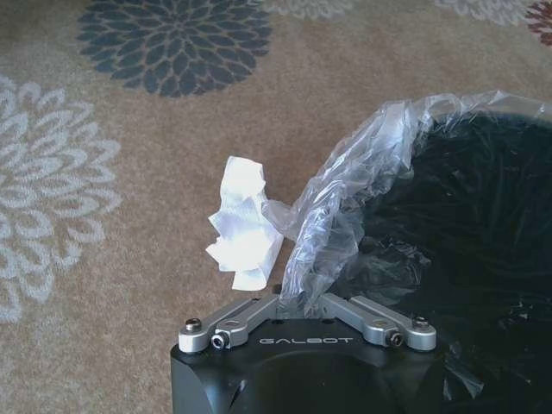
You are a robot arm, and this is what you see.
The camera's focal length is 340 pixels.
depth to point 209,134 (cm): 57.4
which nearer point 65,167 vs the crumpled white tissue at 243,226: crumpled white tissue at 243,226
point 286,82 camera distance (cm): 64.6
